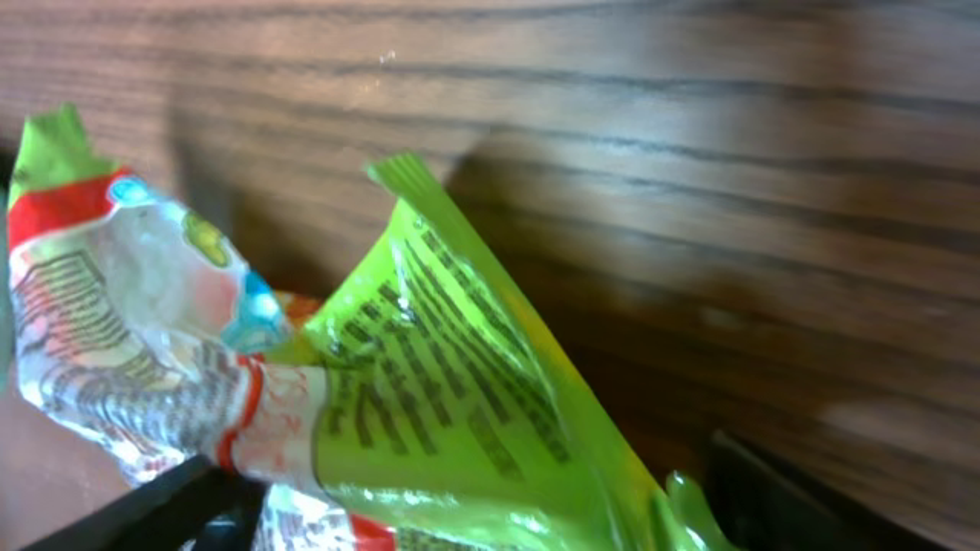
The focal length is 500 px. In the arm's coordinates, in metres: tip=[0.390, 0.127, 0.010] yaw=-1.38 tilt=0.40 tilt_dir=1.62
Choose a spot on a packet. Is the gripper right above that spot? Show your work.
Packet: at (414, 415)
Spot straight below the gripper: (484, 455)
Error right in the image ≈ -0.007 m
Error up in the image ≈ 0.015 m
Image right, in the arm's axes = (cos(yaw), sin(yaw)) = (cos(-1.38), sin(-1.38)) = (0.190, -0.982)
Image up, in the arm's axes = (-sin(yaw), cos(yaw)) = (0.982, 0.190)
Move = error right * image right + error up * image up = -0.007 * (0.190, -0.982) + 0.015 * (0.982, 0.190) = (0.013, 0.010) m
Target = tip + move = (0.390, 0.127) + (0.013, 0.010) = (0.403, 0.137) m
Distance to move = sqrt(0.013^2 + 0.010^2) = 0.016 m
Lined up (within 0.02 m)? 0.016 < 0.02, so yes
